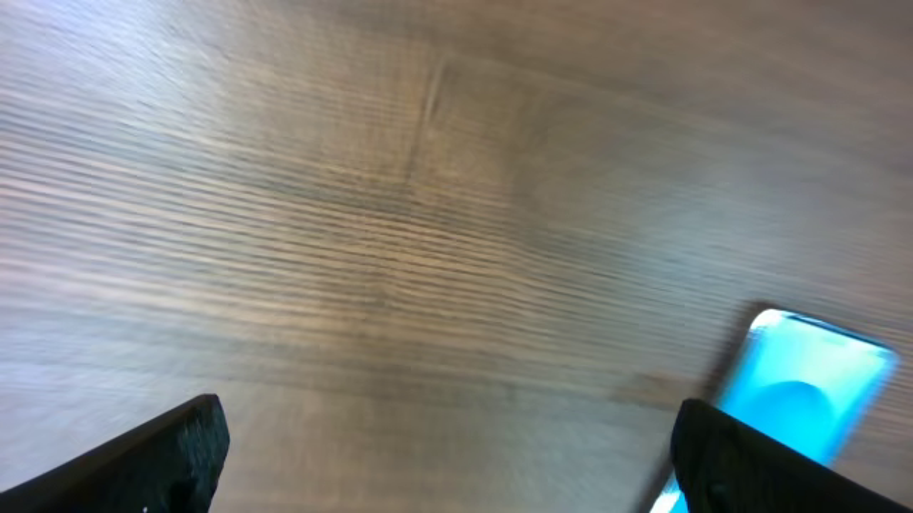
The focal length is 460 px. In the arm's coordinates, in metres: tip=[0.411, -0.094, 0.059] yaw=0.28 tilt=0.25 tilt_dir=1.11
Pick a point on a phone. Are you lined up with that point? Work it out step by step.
Phone: pixel (813, 369)
Going straight down, the gripper lands at: (420, 300)
Error right in the picture ≈ 0.161 m
Error up in the picture ≈ -0.036 m
Picture right, in the arm's axes = (cos(yaw), sin(yaw)) = (cos(0.28), sin(0.28)) = (0.961, 0.276)
Picture up, in the arm's axes = (-sin(yaw), cos(yaw)) = (-0.276, 0.961)
Move = error right * picture right + error up * picture up = 0.161 * (0.961, 0.276) + (-0.036) * (-0.276, 0.961) = (0.165, 0.010) m
New position = tip + move = (0.411, -0.094) + (0.165, 0.010) = (0.576, -0.084) m
Distance to move = sqrt(0.165^2 + 0.010^2) = 0.165 m
Lined up (within 0.02 m)? 0.165 >= 0.02, so no
